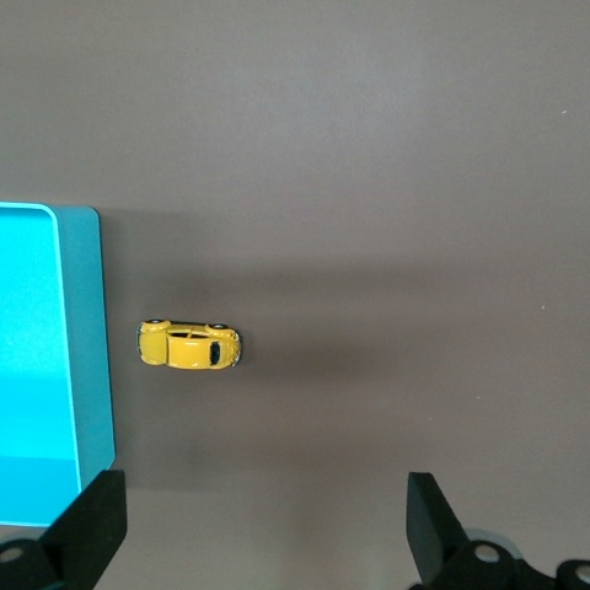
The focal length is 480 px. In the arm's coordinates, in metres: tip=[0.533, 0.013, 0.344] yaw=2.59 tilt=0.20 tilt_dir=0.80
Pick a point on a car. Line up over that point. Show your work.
Car: pixel (189, 346)
Going straight down, the gripper lands at: (303, 265)
Offset right in the image ≈ -0.117 m
Offset up in the image ≈ -0.075 m
Image right, in the arm's axes = (cos(yaw), sin(yaw)) = (cos(2.59), sin(2.59)) = (-0.852, 0.524)
Image up, in the arm's axes = (-sin(yaw), cos(yaw)) = (-0.524, -0.852)
Move = offset right × image right + offset up × image up = -0.117 × (-0.852, 0.524) + (-0.075) × (-0.524, -0.852) = (0.139, 0.003) m
Goal = tip + move = (0.533, 0.013) + (0.139, 0.003) = (0.672, 0.016) m
Distance to move = √(0.139² + 0.003²) = 0.139 m
Lined up to begin with (within 0.02 m)? 0.139 ≥ 0.02, so no
